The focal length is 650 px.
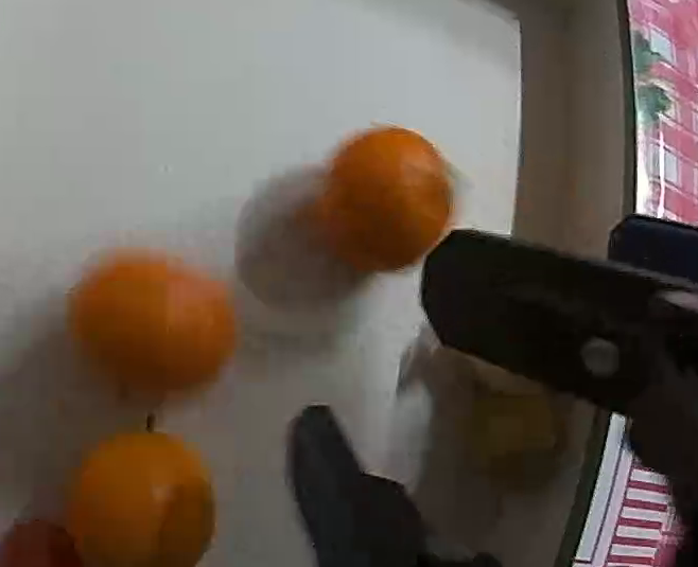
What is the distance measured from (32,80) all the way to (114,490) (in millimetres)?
115

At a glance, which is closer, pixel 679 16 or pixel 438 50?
pixel 438 50

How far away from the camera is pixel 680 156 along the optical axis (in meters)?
0.23

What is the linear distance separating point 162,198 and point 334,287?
53 mm

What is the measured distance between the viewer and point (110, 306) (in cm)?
13.4

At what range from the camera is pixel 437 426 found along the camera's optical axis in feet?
0.61

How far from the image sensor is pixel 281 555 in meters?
0.17

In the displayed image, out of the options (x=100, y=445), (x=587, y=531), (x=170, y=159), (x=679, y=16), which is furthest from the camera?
(x=679, y=16)

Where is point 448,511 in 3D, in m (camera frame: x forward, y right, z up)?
(0.183, 0.032, -0.065)

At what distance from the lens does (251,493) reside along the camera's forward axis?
16.7 cm

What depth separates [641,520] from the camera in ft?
0.68

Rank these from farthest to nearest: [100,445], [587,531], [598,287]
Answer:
[587,531]
[100,445]
[598,287]

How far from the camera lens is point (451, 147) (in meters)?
0.20

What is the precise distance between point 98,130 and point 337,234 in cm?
7.1

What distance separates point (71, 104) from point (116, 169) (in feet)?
0.08

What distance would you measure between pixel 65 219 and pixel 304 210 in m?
0.07

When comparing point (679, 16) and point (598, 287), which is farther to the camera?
point (679, 16)

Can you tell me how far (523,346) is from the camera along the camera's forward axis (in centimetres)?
10.2

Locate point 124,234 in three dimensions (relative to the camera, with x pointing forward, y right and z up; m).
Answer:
(0.165, -0.059, 0.013)

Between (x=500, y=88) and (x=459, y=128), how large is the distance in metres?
0.02

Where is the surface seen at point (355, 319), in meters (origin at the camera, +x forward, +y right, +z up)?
(0.181, 0.002, -0.010)

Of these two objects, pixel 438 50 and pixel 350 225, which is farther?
pixel 438 50

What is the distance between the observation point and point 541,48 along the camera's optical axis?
0.22m
